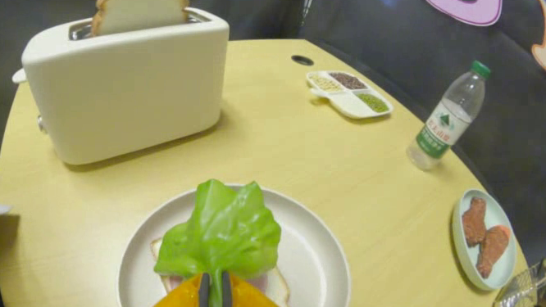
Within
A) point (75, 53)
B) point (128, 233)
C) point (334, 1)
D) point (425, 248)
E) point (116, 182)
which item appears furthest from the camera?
point (334, 1)

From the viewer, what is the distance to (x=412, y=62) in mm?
624

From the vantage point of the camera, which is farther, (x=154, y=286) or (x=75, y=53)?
(x=154, y=286)

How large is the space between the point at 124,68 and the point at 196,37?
75mm

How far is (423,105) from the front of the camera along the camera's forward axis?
0.659 meters

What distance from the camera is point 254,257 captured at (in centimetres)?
14.1

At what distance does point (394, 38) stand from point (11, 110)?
0.903m

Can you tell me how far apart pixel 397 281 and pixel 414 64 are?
624mm

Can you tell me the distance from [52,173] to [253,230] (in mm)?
267

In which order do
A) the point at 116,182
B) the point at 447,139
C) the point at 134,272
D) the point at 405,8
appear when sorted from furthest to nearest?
the point at 405,8 > the point at 447,139 > the point at 116,182 > the point at 134,272

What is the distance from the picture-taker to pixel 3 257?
14.8 centimetres

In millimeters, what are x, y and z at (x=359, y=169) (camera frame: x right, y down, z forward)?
(126, 23, 375)

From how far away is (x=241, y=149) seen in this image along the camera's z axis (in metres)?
0.349

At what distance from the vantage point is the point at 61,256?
179 mm

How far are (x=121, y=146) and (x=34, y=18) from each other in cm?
67.0

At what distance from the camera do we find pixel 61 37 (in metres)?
0.172

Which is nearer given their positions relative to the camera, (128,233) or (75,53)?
(75,53)

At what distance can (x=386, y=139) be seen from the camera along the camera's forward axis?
17.77 inches

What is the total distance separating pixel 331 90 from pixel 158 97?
346mm

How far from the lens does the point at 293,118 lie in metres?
0.427

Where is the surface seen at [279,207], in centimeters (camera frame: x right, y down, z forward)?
(0.8, 6.2, 26.6)

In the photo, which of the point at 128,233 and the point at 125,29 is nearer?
the point at 125,29

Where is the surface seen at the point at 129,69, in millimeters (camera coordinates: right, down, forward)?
(-123, -89, 204)
